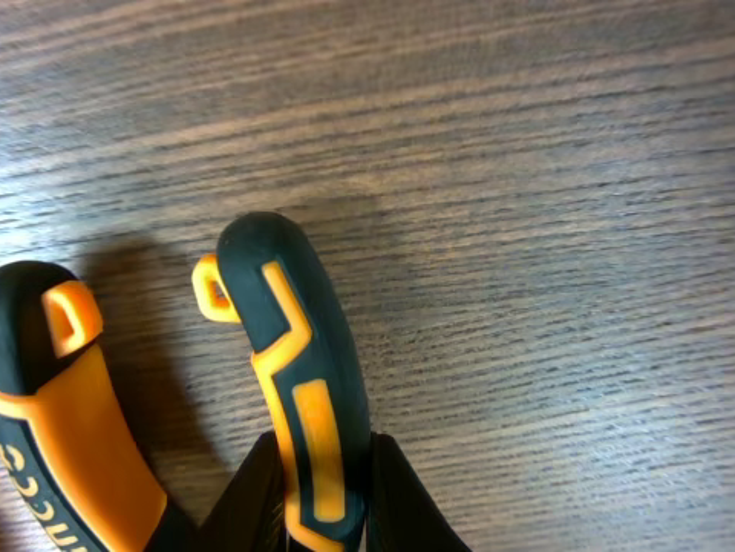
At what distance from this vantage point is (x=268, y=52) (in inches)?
3.26

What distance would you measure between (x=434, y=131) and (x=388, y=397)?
0.169ft

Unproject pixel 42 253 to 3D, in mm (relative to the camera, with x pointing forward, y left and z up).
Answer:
(88, 61, 4)

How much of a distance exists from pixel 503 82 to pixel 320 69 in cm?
3.1

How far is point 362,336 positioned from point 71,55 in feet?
0.235

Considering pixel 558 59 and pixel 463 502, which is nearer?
pixel 558 59

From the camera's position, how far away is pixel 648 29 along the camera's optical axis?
8.6 cm

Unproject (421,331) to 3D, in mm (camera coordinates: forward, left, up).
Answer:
(97, -10, -11)

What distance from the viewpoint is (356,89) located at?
3.36 inches

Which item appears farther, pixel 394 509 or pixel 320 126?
pixel 320 126

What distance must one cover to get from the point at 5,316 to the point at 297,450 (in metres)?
0.048

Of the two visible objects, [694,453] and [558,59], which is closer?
[558,59]

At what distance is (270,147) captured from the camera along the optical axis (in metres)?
0.087

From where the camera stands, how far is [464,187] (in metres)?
0.091

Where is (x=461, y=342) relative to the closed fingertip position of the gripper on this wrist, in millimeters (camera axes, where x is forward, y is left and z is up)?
(4, -26, 22)

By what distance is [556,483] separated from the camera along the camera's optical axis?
0.353 ft

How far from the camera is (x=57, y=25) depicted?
0.079m

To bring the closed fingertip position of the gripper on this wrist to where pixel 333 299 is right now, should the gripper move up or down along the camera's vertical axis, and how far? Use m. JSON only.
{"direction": "up", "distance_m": 0.031}

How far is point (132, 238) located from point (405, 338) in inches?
2.15

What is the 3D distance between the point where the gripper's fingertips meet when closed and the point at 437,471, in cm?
2.5

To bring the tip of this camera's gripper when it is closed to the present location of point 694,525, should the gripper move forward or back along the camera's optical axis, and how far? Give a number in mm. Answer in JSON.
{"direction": "forward", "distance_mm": 18}

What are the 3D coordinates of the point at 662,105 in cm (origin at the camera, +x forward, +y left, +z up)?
(9.0, -5.1, 3.0)

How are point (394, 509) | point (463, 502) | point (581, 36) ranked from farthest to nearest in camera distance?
point (463, 502), point (581, 36), point (394, 509)

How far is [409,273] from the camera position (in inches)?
3.70

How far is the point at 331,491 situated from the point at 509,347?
44mm

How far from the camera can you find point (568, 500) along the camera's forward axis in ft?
0.357

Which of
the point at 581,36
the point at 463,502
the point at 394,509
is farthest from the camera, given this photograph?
the point at 463,502
